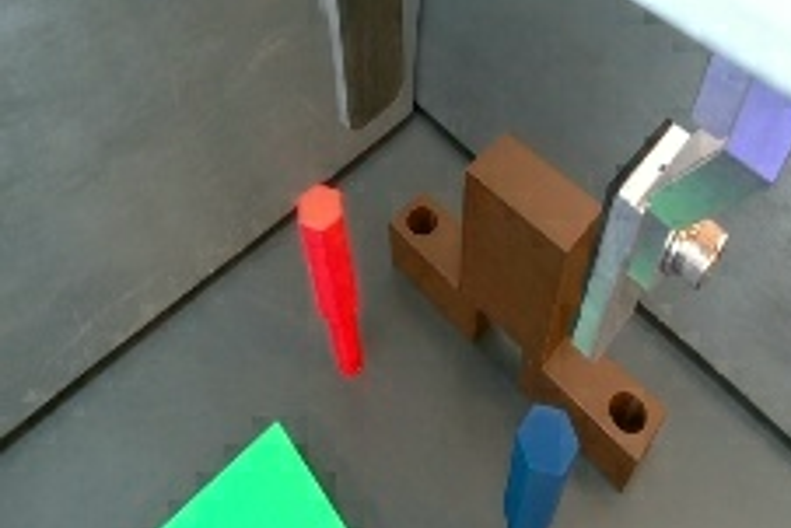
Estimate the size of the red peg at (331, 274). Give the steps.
True size ≈ 9.5 cm
Edge pixels: (315, 186), (349, 372)
Size in the image = √((349 - 315)² + (372 - 186)²) = 189 px
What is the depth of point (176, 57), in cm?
33.3
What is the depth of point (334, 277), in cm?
26.4
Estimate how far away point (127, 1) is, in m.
0.316
